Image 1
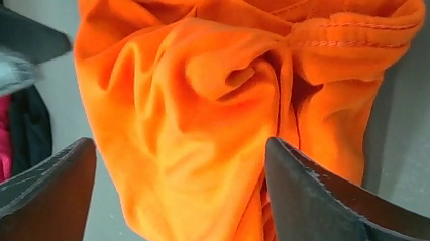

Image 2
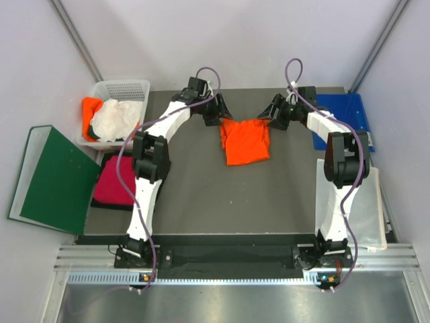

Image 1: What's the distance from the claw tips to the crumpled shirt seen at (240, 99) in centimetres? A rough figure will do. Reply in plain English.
4 cm.
